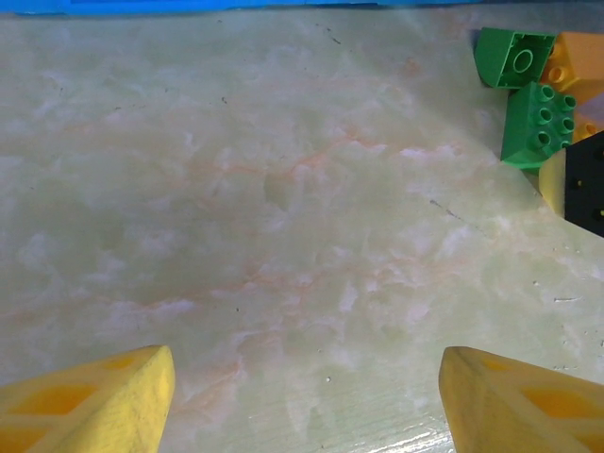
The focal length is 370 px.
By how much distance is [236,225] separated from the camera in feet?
0.595

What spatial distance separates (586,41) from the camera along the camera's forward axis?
0.732ft

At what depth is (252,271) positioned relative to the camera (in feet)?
0.585

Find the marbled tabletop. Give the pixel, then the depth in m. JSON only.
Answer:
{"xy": [284, 189], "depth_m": 0.191}

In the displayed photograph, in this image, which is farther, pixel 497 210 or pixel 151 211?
pixel 497 210

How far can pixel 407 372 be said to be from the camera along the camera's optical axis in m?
0.185

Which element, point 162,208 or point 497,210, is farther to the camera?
point 497,210

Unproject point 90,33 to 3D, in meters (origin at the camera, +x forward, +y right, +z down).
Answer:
(0.185, -0.107, -0.097)

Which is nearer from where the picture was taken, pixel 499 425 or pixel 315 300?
pixel 499 425

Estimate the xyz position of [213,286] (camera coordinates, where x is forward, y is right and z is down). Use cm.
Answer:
(17.3, -4.1, 2.8)

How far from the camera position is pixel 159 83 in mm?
188

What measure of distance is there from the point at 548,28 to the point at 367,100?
0.536 feet

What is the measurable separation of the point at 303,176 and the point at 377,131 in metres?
0.053

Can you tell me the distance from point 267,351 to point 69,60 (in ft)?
0.559

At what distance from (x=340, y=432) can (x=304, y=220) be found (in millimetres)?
102

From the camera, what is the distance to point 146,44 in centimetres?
19.1

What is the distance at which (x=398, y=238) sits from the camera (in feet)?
0.656

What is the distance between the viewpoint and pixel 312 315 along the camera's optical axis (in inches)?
7.09
